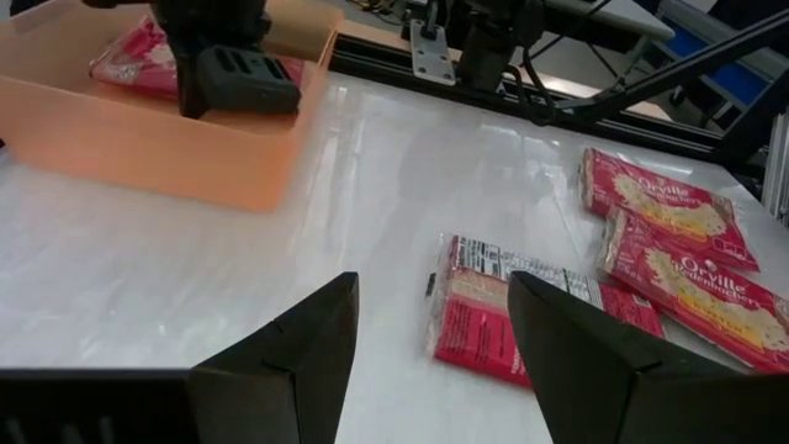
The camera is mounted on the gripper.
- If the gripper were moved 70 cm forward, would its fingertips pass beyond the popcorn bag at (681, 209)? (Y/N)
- Y.
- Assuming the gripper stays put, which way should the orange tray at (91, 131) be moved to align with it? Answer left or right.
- Right.
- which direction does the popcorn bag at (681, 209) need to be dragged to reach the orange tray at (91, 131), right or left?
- Left.
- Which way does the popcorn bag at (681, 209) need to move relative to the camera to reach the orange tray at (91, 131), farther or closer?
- Closer.
